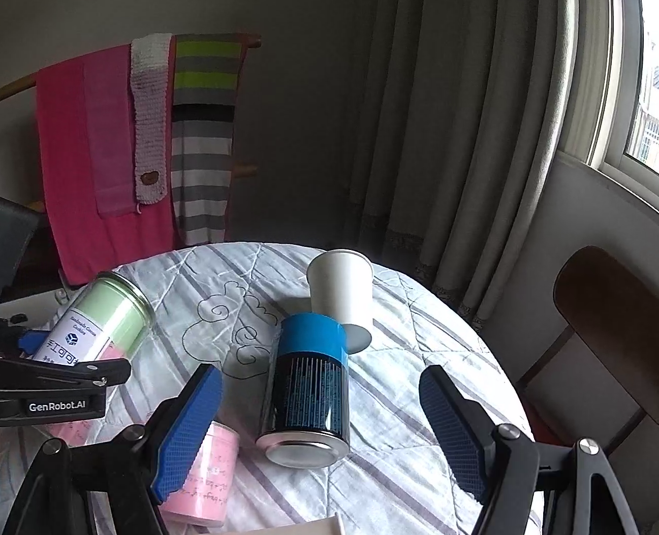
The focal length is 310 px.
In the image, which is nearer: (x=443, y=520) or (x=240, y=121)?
(x=443, y=520)

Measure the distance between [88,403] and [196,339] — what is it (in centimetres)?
17.3

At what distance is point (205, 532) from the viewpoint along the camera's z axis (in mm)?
140

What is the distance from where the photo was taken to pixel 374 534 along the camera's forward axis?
153 millimetres

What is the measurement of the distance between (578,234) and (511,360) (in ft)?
1.236

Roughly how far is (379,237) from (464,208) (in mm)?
485

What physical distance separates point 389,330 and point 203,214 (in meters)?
0.855

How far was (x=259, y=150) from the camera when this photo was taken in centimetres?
123.2

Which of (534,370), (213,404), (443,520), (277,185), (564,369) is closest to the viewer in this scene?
(213,404)

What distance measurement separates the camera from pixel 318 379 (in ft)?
0.667

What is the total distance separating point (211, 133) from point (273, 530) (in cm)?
100.2

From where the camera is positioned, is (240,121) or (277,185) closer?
(240,121)

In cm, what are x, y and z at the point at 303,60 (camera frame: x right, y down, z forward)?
(-9.9, -86.9, 109.9)

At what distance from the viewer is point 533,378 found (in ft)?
2.063

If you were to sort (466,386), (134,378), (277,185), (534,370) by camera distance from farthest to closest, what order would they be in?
1. (277,185)
2. (534,370)
3. (466,386)
4. (134,378)

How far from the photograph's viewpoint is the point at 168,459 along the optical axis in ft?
0.210

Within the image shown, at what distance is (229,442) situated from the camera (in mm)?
165

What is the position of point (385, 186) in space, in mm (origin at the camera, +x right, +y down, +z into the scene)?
(199, -288, 1079)

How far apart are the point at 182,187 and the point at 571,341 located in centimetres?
117.1

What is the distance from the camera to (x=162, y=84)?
727mm

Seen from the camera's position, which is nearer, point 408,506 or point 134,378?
point 408,506

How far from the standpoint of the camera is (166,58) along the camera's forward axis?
68.9 centimetres

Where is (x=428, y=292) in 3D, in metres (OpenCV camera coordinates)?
(0.131, 0.032, 0.399)
